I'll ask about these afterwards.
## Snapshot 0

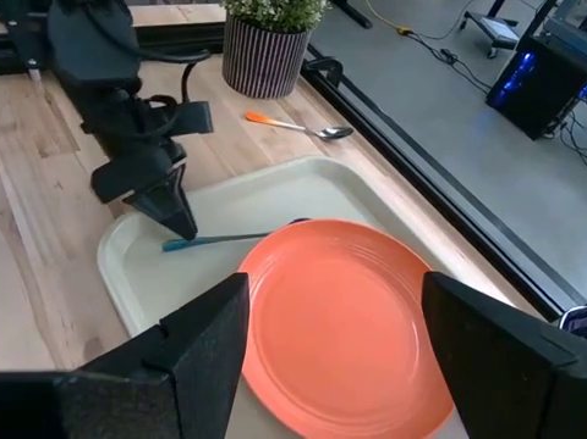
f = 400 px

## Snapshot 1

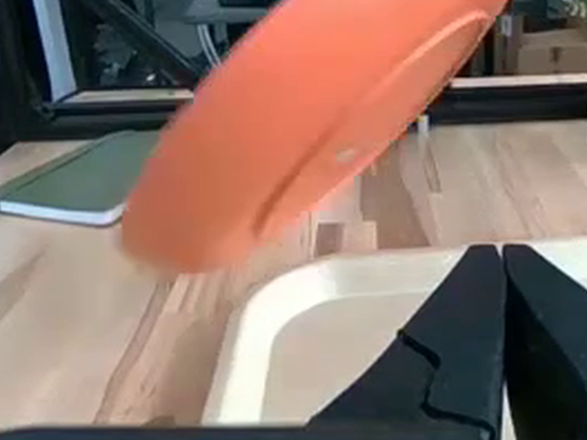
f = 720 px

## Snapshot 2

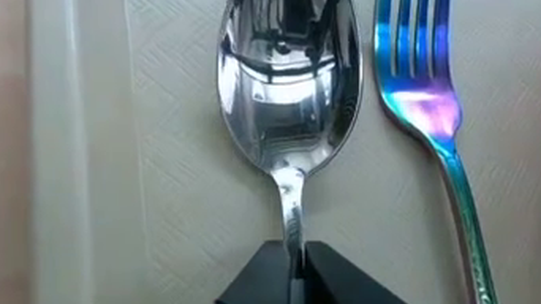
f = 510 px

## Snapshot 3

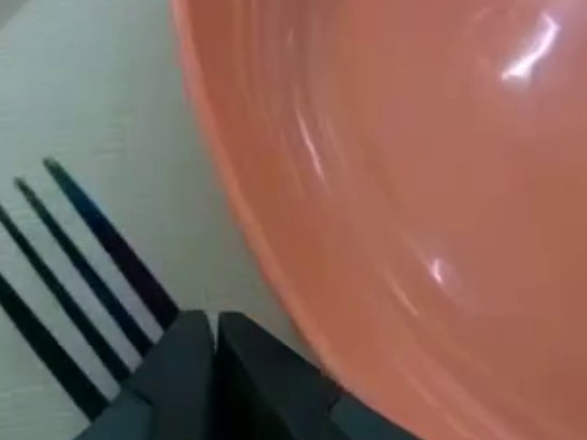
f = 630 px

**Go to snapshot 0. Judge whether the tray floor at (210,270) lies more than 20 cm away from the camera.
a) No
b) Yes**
b

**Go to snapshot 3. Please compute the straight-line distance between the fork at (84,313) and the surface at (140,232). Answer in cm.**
1.8 cm

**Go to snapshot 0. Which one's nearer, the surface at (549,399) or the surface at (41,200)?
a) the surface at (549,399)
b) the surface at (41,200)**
a

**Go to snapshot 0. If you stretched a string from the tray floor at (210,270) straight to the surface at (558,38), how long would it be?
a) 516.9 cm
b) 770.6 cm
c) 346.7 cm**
c

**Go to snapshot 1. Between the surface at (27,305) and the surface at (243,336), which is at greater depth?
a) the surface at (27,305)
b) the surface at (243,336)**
a

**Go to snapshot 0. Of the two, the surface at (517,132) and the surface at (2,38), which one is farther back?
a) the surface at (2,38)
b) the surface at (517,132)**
b

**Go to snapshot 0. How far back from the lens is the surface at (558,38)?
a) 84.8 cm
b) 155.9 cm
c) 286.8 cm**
c

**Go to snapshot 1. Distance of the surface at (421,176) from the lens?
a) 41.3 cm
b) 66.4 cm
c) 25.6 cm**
b

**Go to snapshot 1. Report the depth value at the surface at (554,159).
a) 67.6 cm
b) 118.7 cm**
a

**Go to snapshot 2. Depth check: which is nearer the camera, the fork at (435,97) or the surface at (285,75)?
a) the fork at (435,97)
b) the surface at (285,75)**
b

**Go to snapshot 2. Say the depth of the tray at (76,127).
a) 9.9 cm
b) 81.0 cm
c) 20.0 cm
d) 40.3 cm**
a

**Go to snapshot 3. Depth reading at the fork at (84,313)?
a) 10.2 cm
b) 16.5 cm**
a

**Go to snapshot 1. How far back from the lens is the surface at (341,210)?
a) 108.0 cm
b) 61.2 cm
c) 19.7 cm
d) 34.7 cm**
b

